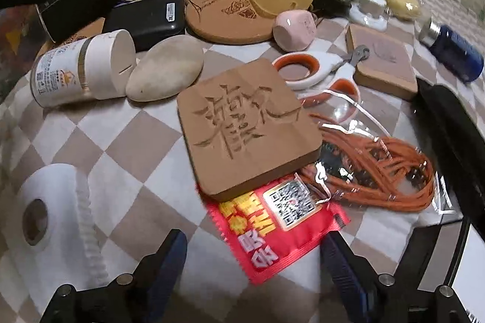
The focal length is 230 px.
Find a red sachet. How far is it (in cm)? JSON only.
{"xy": [275, 216], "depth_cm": 11.6}
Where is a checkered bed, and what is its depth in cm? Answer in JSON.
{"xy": [113, 142], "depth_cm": 12.5}
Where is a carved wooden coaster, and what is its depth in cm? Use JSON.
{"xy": [246, 127], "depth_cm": 11.4}
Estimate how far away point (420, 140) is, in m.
0.146
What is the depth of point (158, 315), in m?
0.066
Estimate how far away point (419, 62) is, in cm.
17.8
